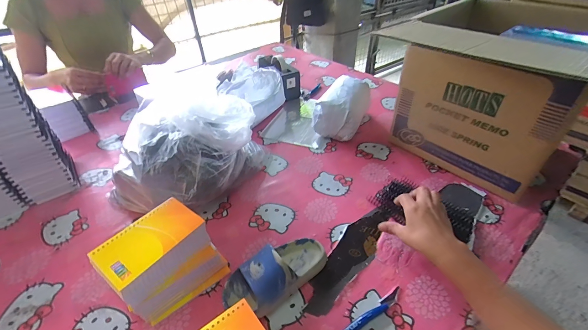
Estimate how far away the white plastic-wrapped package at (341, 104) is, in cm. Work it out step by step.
Edges: (353, 77), (326, 137)
True size ≈ 17.9 cm
Size in pixels = sqrt((353 - 326)^2 + (137 - 77)^2) = 66 px
Focal length ≈ 290 px
Distance = focal length * true size / size in pixels = 290 * 17.9 / 66 = 78.7 cm
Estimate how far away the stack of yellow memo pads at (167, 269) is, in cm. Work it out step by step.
Edges: (110, 287), (205, 221)
True size ≈ 17.4 cm
Size in pixels = sqrt((205 - 110)^2 + (287 - 221)^2) = 116 px
Distance = focal length * true size / size in pixels = 290 * 17.4 / 116 = 43.5 cm
